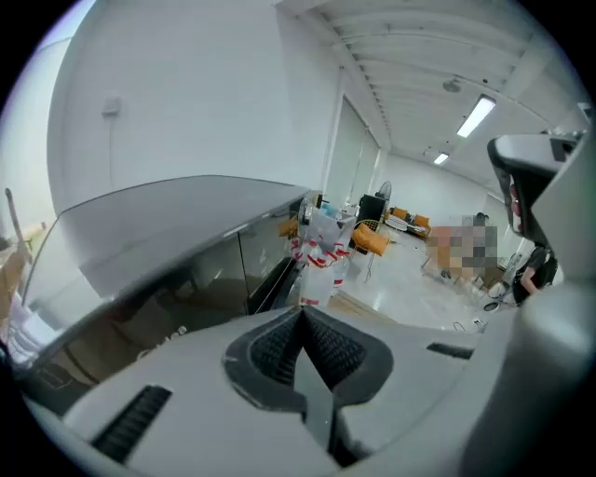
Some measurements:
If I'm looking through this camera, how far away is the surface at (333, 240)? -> The range from the camera to the surface at (333, 240) is 143.5 cm.
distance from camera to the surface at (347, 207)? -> The surface at (347, 207) has a depth from the camera of 336.5 cm.
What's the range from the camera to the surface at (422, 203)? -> Measured from the camera, the surface at (422, 203) is 418.5 cm away.
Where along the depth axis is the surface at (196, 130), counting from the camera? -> The camera is separated from the surface at (196, 130) by 59.2 cm.
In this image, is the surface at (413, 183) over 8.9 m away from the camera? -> no
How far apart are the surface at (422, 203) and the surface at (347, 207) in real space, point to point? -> Taking depth into account, the surface at (422, 203) and the surface at (347, 207) are 350.5 cm apart.
